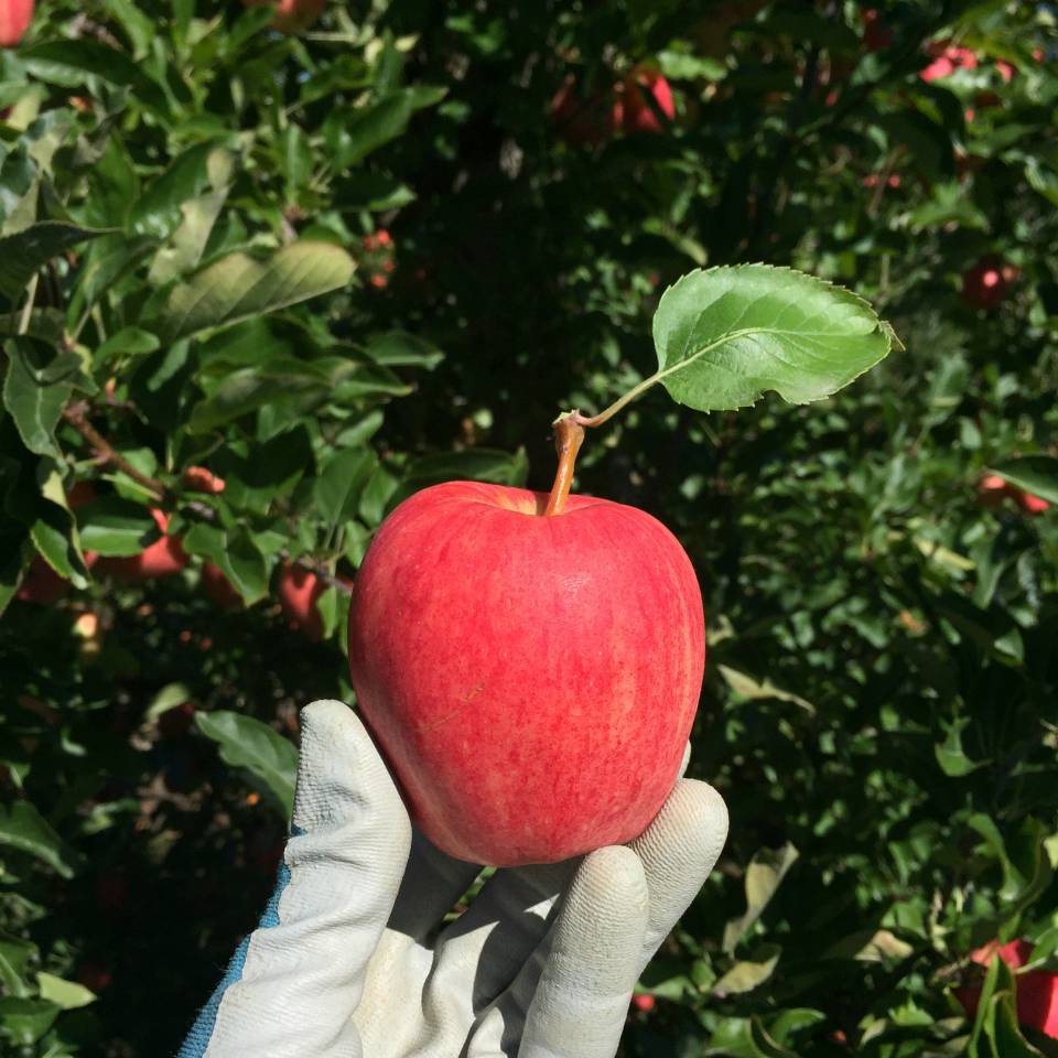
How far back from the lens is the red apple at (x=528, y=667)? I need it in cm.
32.4

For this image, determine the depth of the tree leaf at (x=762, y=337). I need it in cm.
32.2

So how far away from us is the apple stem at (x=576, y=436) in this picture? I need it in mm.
339

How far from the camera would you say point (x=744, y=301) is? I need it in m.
0.328

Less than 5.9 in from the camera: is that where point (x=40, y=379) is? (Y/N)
N

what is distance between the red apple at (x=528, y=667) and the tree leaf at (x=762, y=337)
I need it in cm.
8.4

